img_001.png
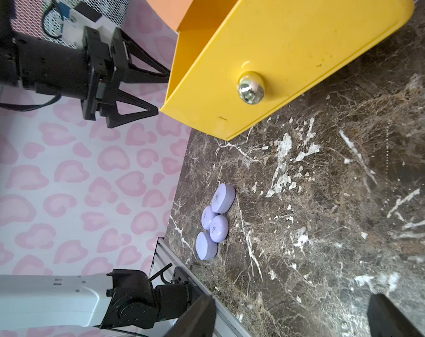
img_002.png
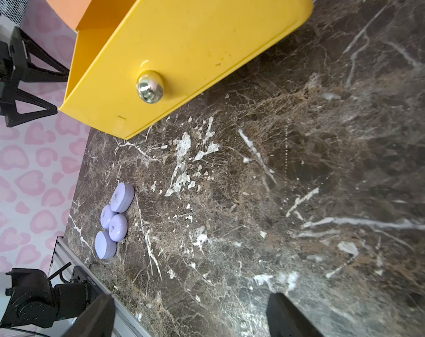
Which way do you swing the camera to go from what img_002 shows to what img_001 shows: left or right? left
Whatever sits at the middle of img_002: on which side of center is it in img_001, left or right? right
